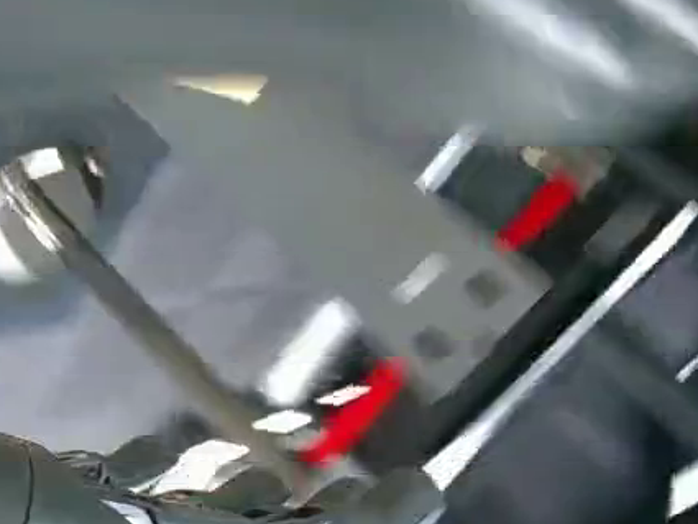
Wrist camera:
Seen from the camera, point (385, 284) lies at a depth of 103 cm.
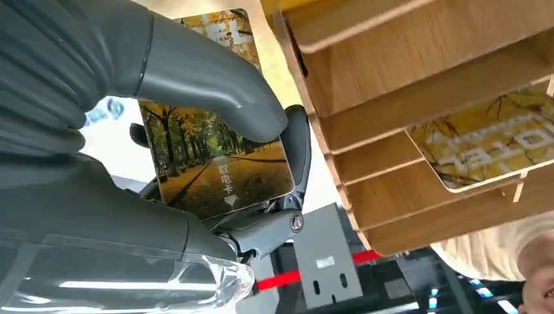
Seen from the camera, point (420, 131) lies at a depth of 13 cm.
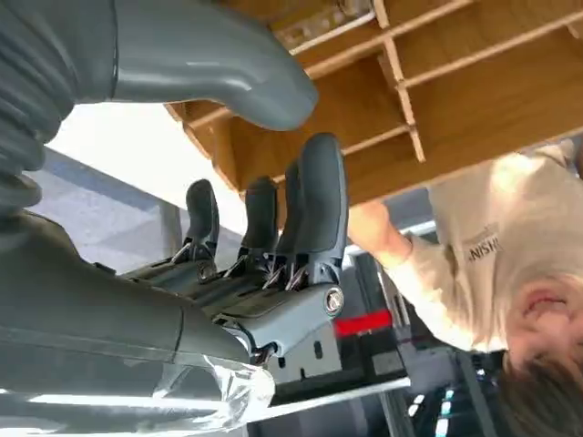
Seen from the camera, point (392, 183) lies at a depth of 23 cm.
